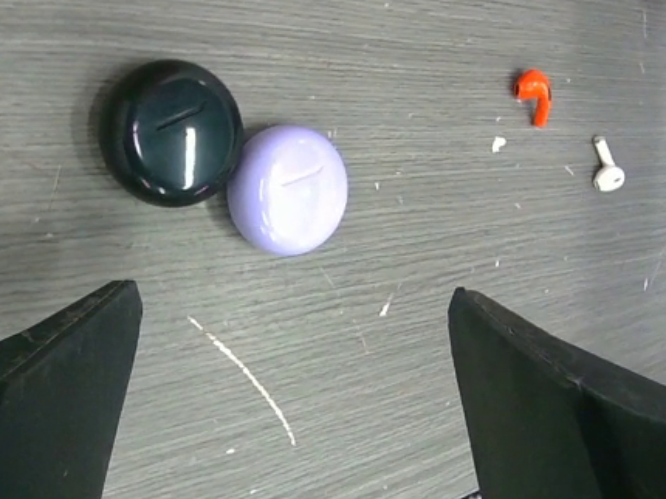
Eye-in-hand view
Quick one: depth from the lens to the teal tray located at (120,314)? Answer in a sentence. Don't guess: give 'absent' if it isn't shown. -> absent
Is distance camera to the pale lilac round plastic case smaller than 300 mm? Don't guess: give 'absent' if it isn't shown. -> Yes
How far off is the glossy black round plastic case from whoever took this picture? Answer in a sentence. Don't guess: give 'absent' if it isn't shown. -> The camera sees the glossy black round plastic case at a depth of 190 mm.
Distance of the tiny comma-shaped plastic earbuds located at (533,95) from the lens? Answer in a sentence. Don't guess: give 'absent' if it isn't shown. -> The distance between the lens and the tiny comma-shaped plastic earbuds located at (533,95) is 314 mm.
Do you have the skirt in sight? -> No
